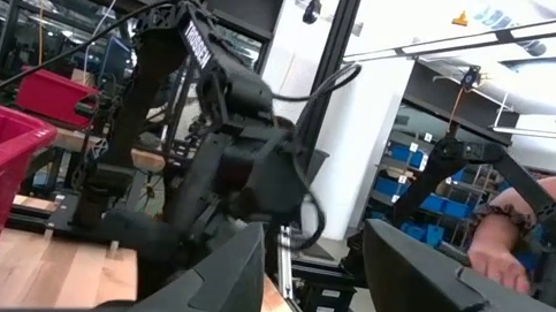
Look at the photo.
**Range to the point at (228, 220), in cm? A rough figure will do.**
Roughly 38cm from the viewpoint.

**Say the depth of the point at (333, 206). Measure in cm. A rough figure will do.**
511cm, roughly.

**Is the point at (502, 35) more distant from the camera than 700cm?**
No

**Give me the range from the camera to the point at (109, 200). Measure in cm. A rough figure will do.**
Roughly 68cm from the viewpoint.

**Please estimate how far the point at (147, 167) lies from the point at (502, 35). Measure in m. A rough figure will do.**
roughly 2.87m

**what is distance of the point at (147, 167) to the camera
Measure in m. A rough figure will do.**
Roughly 2.08m from the viewpoint.

